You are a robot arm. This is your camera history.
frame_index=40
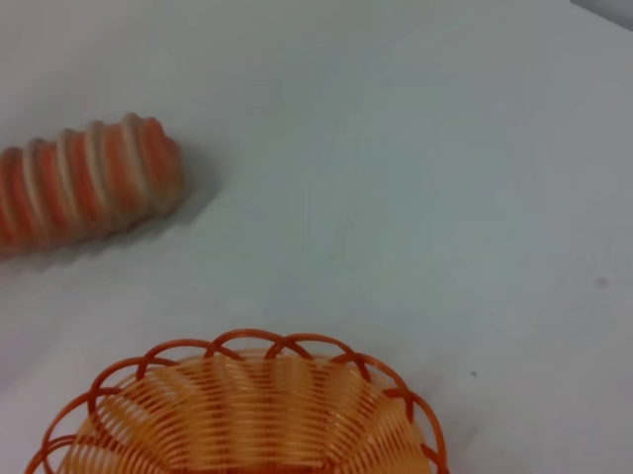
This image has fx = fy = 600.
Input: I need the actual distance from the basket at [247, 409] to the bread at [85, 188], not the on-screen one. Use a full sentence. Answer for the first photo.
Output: Taking depth into account, the basket at [247, 409] and the bread at [85, 188] are 149 millimeters apart.
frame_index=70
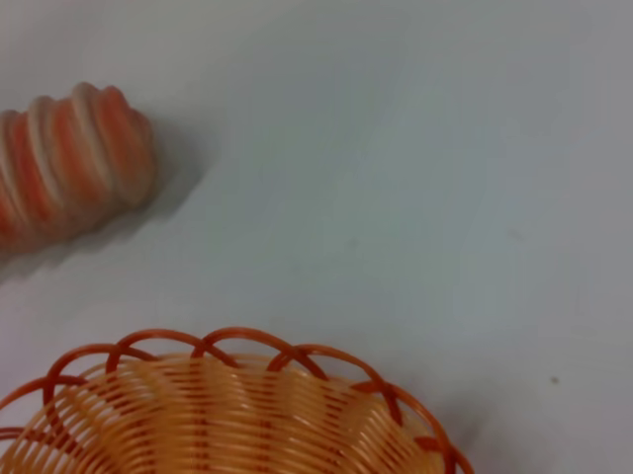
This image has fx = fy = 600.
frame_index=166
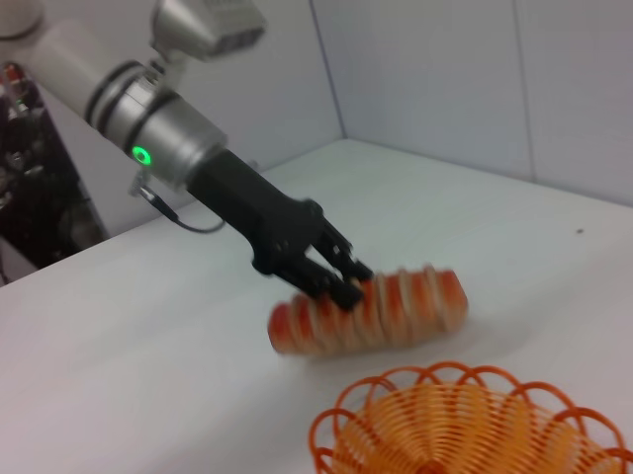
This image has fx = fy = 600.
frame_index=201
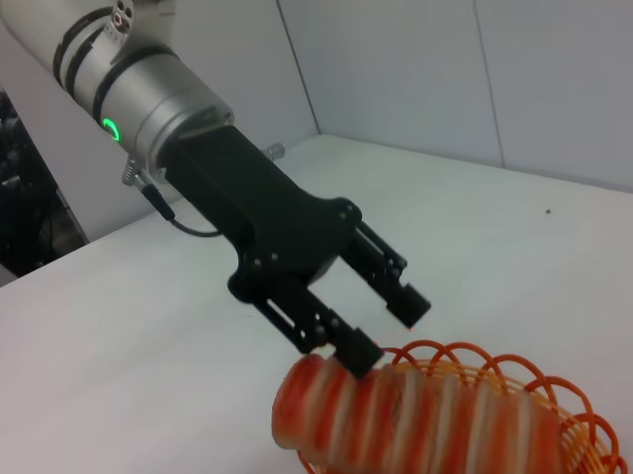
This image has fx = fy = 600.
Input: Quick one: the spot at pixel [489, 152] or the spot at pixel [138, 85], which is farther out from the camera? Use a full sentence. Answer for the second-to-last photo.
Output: Of the pair the spot at pixel [138, 85] and the spot at pixel [489, 152], the one farther out is the spot at pixel [489, 152].
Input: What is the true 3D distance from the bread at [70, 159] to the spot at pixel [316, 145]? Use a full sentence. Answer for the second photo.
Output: The vector from the bread at [70, 159] to the spot at pixel [316, 145] has a length of 104 millimeters.
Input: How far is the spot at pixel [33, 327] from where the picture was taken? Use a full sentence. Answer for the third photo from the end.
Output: The distance from the camera to the spot at pixel [33, 327] is 263 millimeters.
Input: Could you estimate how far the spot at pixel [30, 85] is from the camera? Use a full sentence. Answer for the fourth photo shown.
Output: Measured from the camera, the spot at pixel [30, 85] is 800 millimeters away.
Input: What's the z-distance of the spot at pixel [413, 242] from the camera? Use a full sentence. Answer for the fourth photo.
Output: The range from the camera to the spot at pixel [413, 242] is 574 millimeters.
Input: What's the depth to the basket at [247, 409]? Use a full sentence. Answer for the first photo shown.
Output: The z-distance from the camera to the basket at [247, 409] is 260 millimeters.
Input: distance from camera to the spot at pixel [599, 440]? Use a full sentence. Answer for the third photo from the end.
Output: The z-distance from the camera to the spot at pixel [599, 440] is 205 millimeters.
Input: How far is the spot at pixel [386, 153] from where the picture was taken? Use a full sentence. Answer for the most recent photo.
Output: As far as I can tell, the spot at pixel [386, 153] is 824 millimeters from the camera.
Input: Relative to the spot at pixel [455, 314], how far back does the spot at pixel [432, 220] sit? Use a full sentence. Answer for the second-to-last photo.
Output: The additional distance from the camera to the spot at pixel [432, 220], beyond the spot at pixel [455, 314], is 218 millimeters.
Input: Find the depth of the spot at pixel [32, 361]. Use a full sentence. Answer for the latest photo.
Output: Measured from the camera, the spot at pixel [32, 361] is 610 millimeters away.
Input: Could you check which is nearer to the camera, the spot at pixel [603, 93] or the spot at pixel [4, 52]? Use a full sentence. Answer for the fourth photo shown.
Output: Looking at the spot at pixel [603, 93] and the spot at pixel [4, 52], what sits nearer the lens is the spot at pixel [603, 93].
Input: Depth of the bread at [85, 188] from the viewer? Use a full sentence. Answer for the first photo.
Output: The camera sees the bread at [85, 188] at a depth of 318 millimeters.
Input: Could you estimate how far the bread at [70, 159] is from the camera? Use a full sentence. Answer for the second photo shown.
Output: The picture puts the bread at [70, 159] at a depth of 249 millimeters.
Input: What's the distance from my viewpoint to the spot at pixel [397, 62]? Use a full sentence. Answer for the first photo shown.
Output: The distance between the lens and the spot at pixel [397, 62] is 369 millimeters.
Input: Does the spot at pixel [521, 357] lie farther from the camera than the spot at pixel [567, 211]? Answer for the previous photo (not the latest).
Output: Nope
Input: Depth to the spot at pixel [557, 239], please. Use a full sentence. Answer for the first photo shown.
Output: The picture puts the spot at pixel [557, 239] at a depth of 310 millimeters.
